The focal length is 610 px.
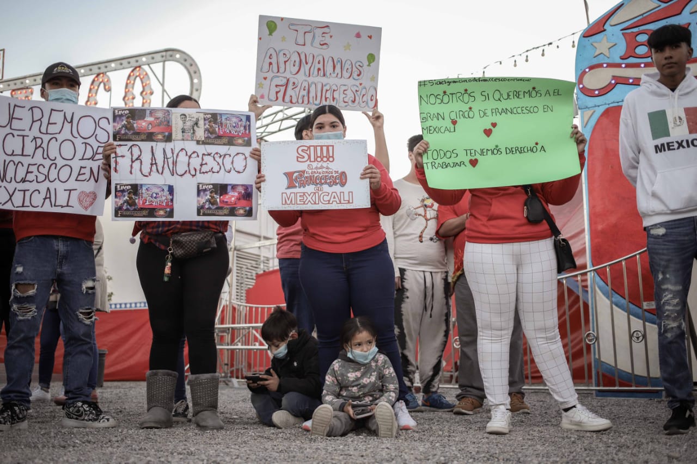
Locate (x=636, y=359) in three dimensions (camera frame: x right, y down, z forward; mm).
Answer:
(2449, 1082, 5215)

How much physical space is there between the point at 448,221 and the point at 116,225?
37.7 feet

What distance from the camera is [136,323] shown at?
930 cm

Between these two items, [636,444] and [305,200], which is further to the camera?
[305,200]

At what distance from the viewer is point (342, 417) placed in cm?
299

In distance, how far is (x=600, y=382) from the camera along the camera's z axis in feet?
16.7

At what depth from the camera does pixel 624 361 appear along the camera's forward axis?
5.24 m

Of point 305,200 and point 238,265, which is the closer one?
point 305,200

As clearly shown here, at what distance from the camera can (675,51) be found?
3080mm

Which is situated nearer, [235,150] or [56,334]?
[235,150]

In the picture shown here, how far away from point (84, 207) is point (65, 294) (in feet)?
1.64

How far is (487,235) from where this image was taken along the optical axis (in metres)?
3.17

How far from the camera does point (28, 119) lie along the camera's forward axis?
3.55 m

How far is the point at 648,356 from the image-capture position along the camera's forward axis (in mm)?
5043

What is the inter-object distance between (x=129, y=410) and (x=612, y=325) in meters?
3.82

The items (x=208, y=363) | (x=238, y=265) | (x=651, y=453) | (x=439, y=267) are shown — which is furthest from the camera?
(x=238, y=265)

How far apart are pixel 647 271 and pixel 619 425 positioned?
2431 millimetres

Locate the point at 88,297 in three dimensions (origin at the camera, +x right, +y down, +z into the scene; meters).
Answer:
(-1.47, 0.37, 3.48)

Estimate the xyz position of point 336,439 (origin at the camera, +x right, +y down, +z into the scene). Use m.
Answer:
(-0.05, 0.95, 2.82)

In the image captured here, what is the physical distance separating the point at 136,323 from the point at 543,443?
7.84 metres

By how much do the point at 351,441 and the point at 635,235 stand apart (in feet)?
12.1

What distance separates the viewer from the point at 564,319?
7145 mm

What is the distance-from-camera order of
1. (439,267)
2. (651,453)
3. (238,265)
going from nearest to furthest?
(651,453), (439,267), (238,265)
